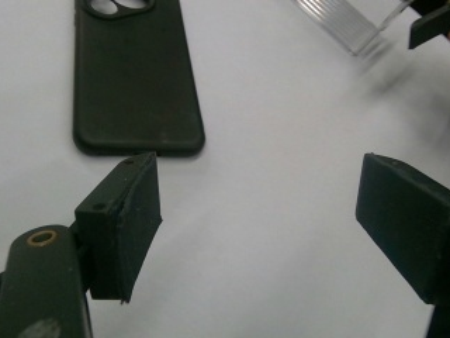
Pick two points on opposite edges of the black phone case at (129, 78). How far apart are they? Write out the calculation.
Physical span ≈ 7.6 cm
Endpoints: (75, 78), (193, 78)
Span in pixels = 193 - 75 = 118 px
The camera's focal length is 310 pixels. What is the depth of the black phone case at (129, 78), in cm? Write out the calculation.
Distance = focal length * physical span / span in pixels = 310 * 7.6 / 118 = 20.0 cm
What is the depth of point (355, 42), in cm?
34.7
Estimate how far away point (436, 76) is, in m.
0.39
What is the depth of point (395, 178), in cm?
8.6
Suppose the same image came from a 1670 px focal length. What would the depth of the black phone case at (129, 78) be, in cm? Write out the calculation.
Distance = focal length * physical span / span in pixels = 1670 * 7.6 / 118 = 107.6 cm
